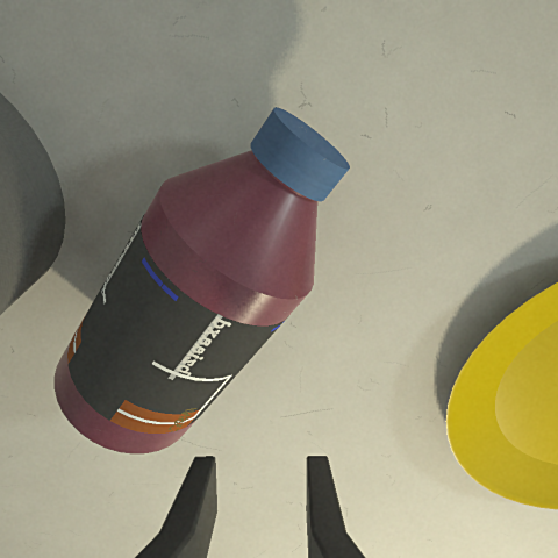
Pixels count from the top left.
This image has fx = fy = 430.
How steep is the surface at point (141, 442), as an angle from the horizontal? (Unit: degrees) 22°.
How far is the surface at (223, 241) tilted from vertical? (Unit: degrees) 53°.
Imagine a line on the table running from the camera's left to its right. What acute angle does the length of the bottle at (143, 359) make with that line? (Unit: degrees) 55°.
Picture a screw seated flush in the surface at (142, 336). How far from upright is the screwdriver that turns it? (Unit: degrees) 21°.
